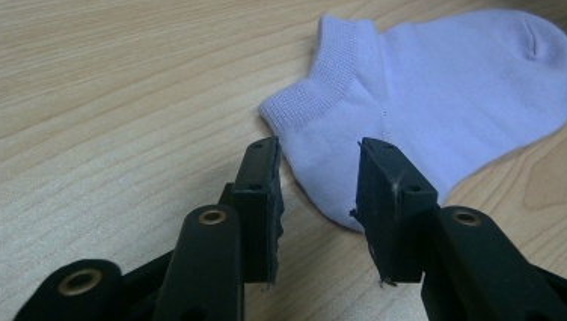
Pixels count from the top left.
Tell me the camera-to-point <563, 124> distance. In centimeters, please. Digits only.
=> 15.9
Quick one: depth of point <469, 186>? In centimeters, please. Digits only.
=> 13.3
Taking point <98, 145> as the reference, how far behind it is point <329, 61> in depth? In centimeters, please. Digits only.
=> 2.2
